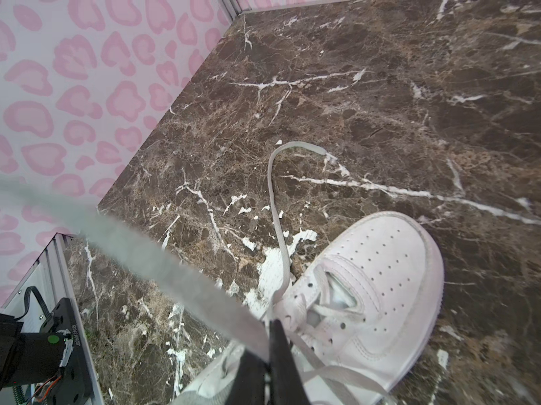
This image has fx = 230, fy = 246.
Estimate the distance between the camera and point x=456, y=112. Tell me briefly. 24.6 centimetres or so.
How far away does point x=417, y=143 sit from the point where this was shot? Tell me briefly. Close to 25.2 centimetres.
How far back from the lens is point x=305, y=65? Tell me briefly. Maybe 39.2 centimetres.
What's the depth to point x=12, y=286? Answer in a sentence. I'd estimate 54.1 centimetres.
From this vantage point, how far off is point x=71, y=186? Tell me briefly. 55.2 centimetres or so.
